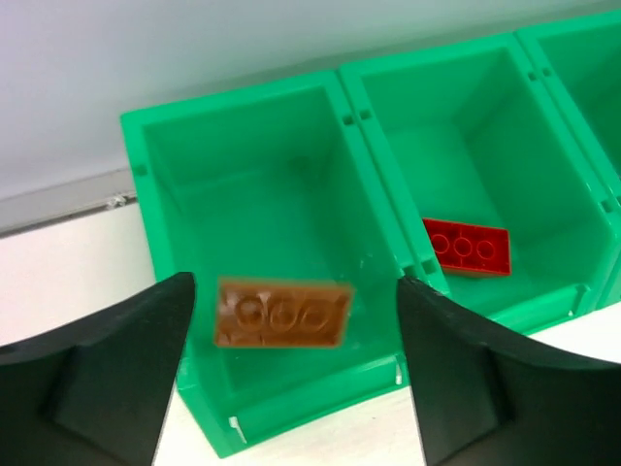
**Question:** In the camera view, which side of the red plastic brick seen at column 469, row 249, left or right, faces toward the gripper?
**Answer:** Left.

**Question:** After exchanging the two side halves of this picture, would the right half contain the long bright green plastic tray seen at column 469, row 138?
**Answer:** No.

